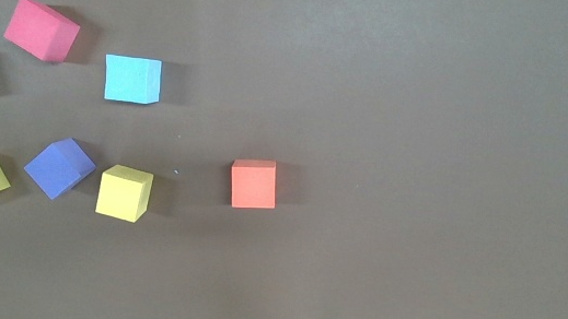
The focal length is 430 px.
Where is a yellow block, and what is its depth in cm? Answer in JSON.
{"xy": [125, 186], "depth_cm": 60.8}
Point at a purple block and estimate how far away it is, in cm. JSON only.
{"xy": [61, 164], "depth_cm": 60.5}
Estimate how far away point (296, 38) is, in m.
0.603
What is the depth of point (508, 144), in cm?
63.0
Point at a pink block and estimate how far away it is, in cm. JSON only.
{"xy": [37, 30], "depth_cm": 55.9}
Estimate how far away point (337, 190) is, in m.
0.659
